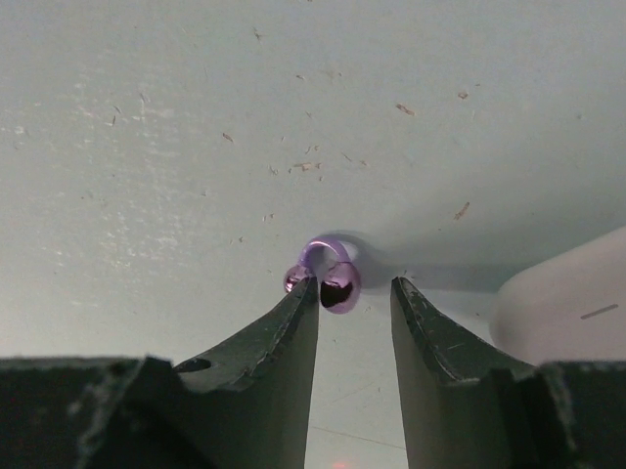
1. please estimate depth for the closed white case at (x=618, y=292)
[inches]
4.1 inches
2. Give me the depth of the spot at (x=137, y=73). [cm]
15.2 centimetres
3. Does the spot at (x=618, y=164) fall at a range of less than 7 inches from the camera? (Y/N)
Y
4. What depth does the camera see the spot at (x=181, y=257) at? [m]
0.183 metres
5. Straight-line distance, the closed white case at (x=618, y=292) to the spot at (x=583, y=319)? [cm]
1.2 centimetres
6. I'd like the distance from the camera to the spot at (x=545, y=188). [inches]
4.7 inches
